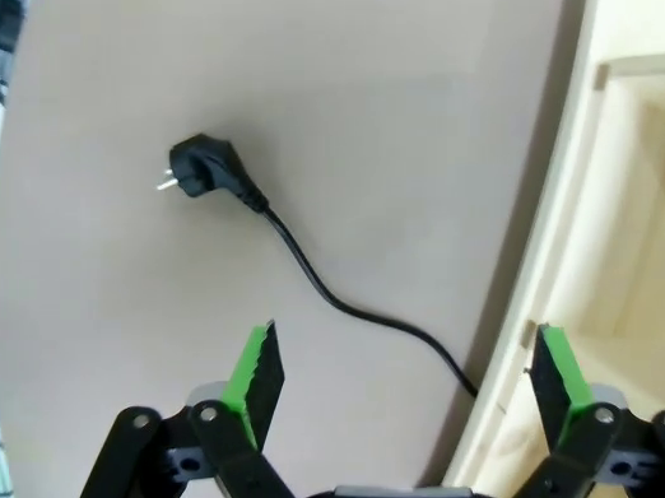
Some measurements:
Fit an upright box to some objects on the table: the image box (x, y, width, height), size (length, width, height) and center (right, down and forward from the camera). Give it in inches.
1. black power plug cable: [157, 134, 321, 263]; [9.6, 1.8, 1.4]; [-0.2, 0.3, 12.4] in

